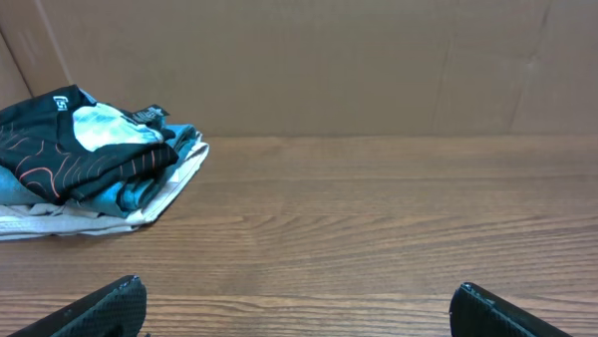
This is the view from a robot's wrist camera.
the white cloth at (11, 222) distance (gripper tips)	42 centimeters
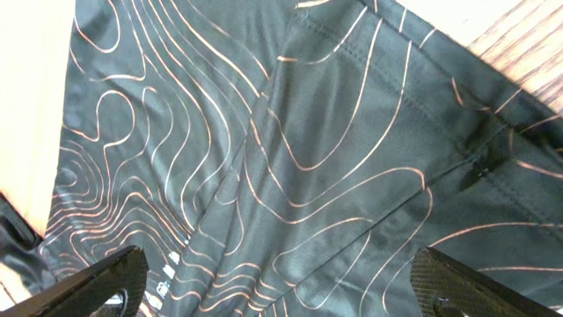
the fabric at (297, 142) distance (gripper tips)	8 centimeters
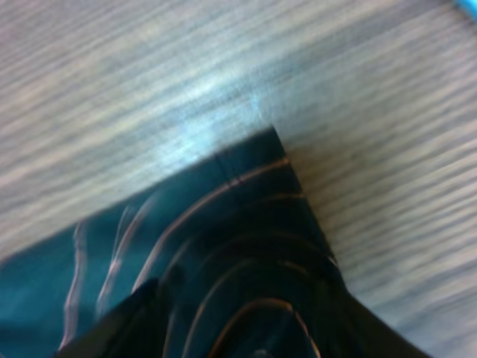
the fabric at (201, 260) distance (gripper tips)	2 centimeters
